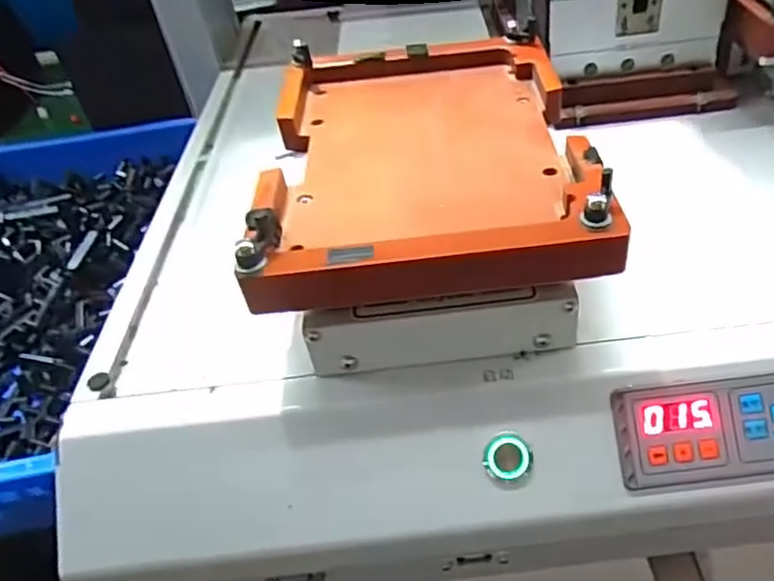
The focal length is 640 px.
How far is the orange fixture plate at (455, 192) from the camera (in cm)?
33.1
